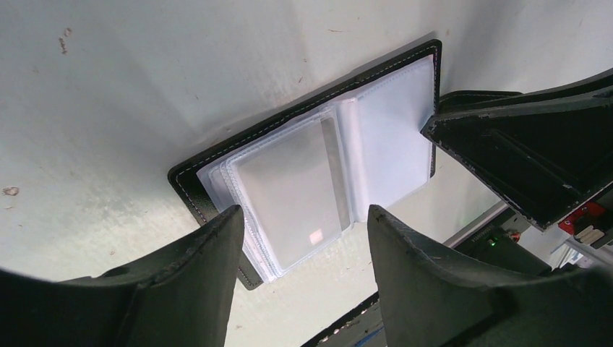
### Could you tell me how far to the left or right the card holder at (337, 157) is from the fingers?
Maybe 1.8 cm right.

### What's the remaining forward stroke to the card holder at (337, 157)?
Approximately 3.7 cm.

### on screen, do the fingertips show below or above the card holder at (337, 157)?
In the picture, the fingertips are below the card holder at (337, 157).

